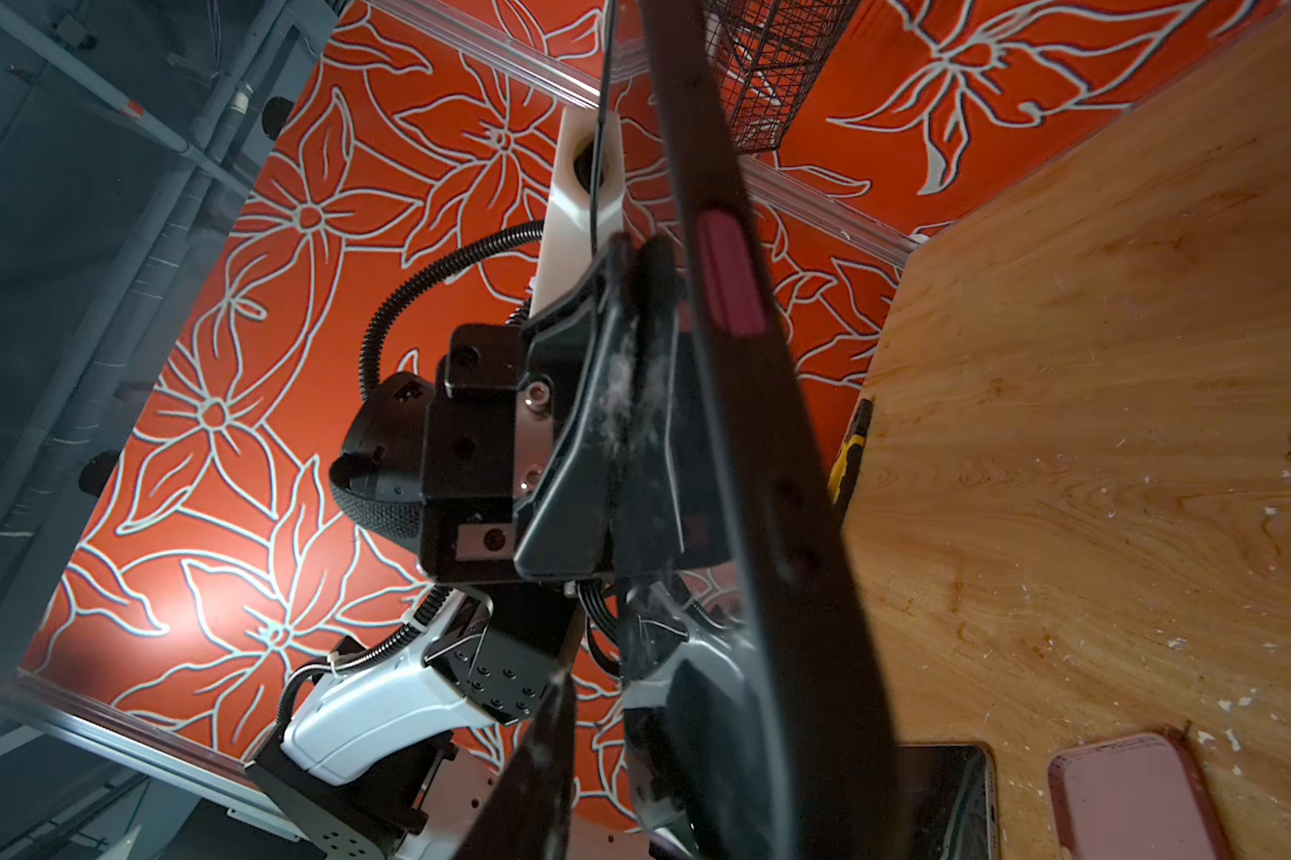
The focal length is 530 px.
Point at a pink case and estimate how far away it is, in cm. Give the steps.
Position in the image: (1135, 815)
Edge pixels: (1058, 837), (1211, 806)
Apparent size = √((1211 − 1058)² + (837 − 806)²) = 156 px
Real size ≈ 7.8 cm
Depth = focal length × real size ÷ apparent size = 530 × 7.8 ÷ 156 = 26.5 cm
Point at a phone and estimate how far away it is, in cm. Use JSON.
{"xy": [947, 776], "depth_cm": 36.7}
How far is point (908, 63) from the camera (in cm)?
55.6
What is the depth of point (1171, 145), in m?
0.404
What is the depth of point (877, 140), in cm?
66.9
